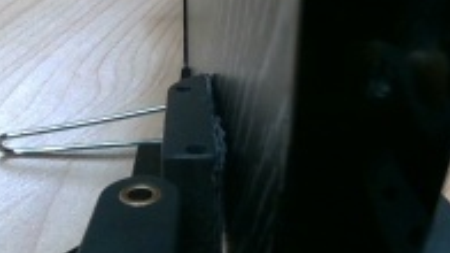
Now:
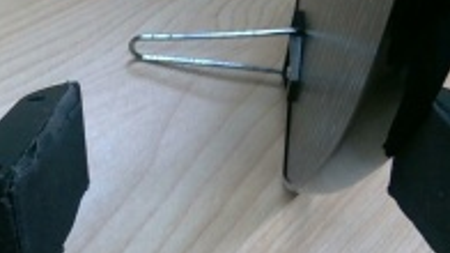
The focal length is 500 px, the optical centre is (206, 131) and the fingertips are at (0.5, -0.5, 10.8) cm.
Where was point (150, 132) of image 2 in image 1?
[23, 236]
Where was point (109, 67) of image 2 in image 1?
out of view
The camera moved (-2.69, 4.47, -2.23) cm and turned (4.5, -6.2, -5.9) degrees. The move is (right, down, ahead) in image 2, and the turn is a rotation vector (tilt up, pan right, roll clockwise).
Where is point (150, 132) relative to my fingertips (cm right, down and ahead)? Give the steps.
In image 1: (23, 236)
Lens distortion: small
With the camera's turn undone = (23, 236) rotated by (-4.5, 6.2, 5.9) degrees = (68, 257)
Shift in y = 257 - 132 = 125 px
Pixels from centre = 257 - 131 = 126 px
Depth = (focal length · move down - pixels from centre · move ahead) / shift = (500 · 4.47 - 126 · (-2.23)) / 125 = (2235 - (-280.98)) / 125 = 2515.98 / 125 = 20.1 cm
Right of the camera = (x - centre x) · depth / focal length = (150 - 206) · 20.1 / 500 = -2.3 cm
Down from the camera = (y - centre y) · depth / focal length = (132 - 131) · 20.1 / 500 = 0.0 cm
From the fingertips = (right, down, depth) - fingertips = (-2.3, 0.0, 20.1) - (0.5, -0.5, 10.8) = (-2.8, 0.5, 9.3) cm
Is that point where the fingertips would close? no
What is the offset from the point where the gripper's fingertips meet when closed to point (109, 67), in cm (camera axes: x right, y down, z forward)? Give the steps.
In image 1: out of view, so can't triangulate
Depth ≈ 21.7 cm
Right of the camera = (x - centre x) · depth / focal length = (109 - 206) · 21.7 / 500 = -4.2 cm
Down from the camera = (y - centre y) · depth / focal length = (67 - 131) · 21.7 / 500 = -2.8 cm
From the fingertips = (right, down, depth) - fingertips = (-4.2, -2.8, 21.7) - (0.5, -0.5, 10.8) = (-4.7, -2.3, 10.9) cm
Is that point where the fingertips would close? no
